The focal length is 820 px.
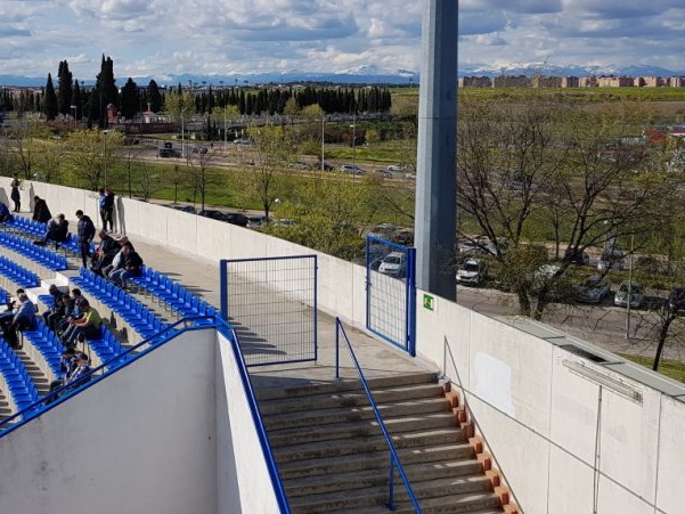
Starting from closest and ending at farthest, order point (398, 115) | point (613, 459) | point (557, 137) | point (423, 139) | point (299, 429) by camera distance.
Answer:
point (613, 459) → point (299, 429) → point (423, 139) → point (557, 137) → point (398, 115)

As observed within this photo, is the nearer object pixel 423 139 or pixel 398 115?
pixel 423 139

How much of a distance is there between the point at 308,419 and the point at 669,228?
1414 centimetres

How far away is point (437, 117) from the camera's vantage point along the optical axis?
1372cm

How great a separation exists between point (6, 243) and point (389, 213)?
53.6 feet

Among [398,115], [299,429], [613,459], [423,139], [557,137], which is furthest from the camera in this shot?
[398,115]

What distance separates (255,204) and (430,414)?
4590 cm

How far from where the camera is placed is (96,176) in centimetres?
4944

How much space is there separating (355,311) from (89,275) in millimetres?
5974

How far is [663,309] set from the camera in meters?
21.2

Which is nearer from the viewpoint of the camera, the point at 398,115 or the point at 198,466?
the point at 198,466

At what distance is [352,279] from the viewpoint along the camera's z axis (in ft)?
43.9

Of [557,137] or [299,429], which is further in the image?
[557,137]

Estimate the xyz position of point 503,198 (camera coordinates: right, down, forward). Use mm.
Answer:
(4454, -1648, 23416)

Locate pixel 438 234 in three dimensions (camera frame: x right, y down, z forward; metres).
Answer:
(1.59, -0.40, 14.01)

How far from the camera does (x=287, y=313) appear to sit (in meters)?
13.8

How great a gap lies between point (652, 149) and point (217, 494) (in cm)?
1586

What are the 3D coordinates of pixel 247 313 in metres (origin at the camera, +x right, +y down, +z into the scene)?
(-1.58, 0.94, 13.65)

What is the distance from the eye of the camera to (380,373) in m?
11.3

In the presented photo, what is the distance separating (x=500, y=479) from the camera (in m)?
10.1

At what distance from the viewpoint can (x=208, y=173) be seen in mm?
70789

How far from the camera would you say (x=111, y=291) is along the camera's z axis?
48.2 feet

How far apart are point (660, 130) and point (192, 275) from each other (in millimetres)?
20946
